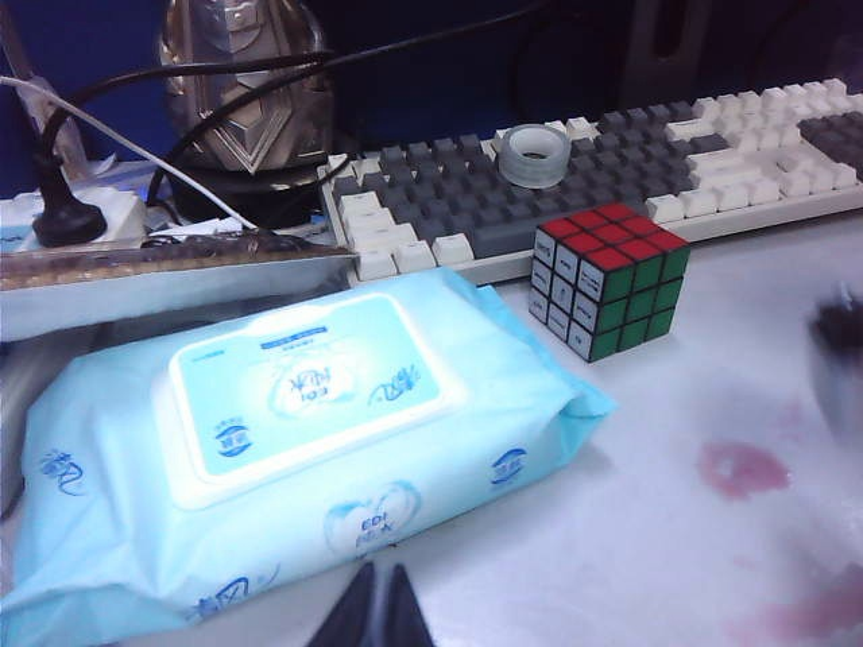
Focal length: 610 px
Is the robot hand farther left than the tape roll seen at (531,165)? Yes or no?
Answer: yes
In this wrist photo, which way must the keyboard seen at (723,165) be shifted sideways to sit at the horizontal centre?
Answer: left
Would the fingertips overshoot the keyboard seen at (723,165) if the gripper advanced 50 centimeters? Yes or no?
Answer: yes
